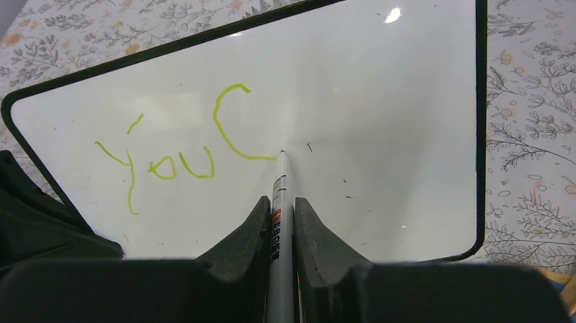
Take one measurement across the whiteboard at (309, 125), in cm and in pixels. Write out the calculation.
Real size ≈ 29.9 cm
Edges: (23, 145), (479, 114)
Apparent size = √((479 - 23)² + (145 - 114)²) = 457 px
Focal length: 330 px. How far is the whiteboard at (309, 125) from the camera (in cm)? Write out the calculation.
Distance from the camera = focal length · real size / apparent size = 330 · 29.9 / 457 = 21.6 cm
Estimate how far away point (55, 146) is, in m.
0.224
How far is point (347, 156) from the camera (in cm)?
22.5
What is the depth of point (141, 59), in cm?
19.3
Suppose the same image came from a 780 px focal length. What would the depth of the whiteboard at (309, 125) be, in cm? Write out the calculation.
Distance from the camera = focal length · real size / apparent size = 780 · 29.9 / 457 = 51.0 cm
